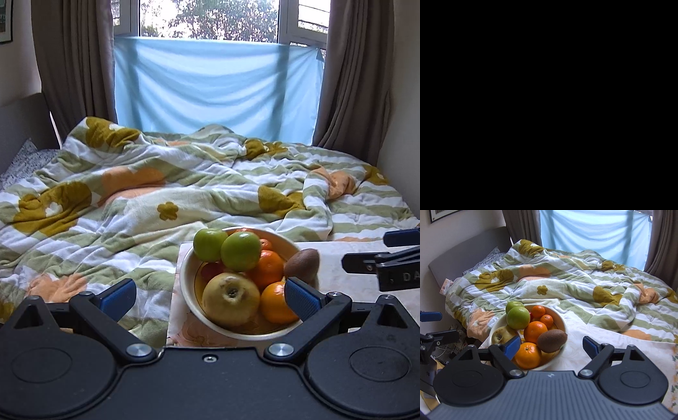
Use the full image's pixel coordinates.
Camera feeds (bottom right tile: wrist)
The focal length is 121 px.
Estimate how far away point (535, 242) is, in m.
1.265
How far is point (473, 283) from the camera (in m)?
0.741
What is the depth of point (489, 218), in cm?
97.4
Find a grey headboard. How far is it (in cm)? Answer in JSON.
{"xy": [465, 256], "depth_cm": 86.9}
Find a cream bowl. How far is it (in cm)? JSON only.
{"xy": [563, 321], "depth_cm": 28.3}
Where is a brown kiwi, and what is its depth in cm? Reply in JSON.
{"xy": [551, 340], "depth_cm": 21.9}
